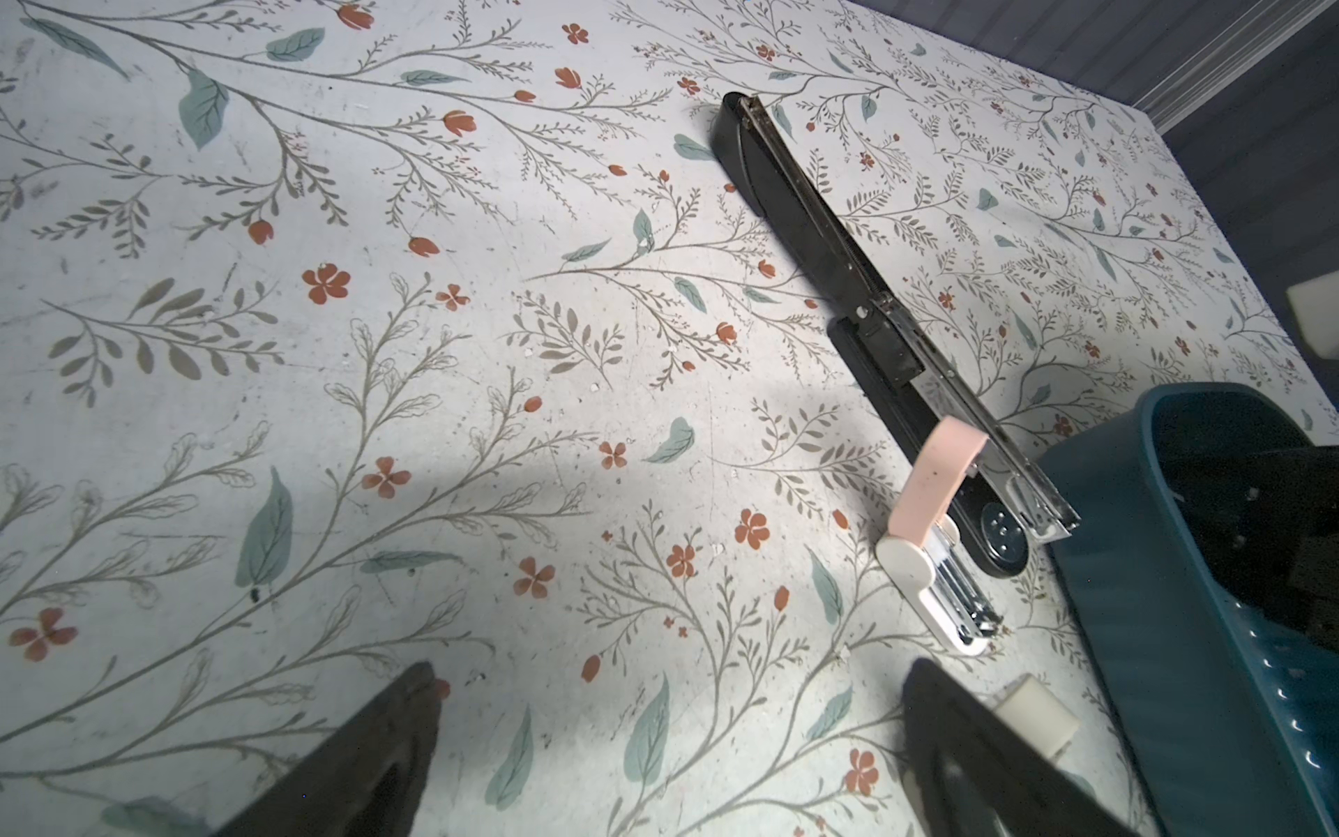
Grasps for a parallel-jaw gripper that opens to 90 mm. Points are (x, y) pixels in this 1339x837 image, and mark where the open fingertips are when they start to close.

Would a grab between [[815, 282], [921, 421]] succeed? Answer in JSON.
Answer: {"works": false, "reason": "misses"}

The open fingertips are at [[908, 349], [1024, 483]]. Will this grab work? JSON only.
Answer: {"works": false, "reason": "misses"}

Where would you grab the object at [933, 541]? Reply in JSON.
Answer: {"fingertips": [[888, 409], [1018, 583]]}

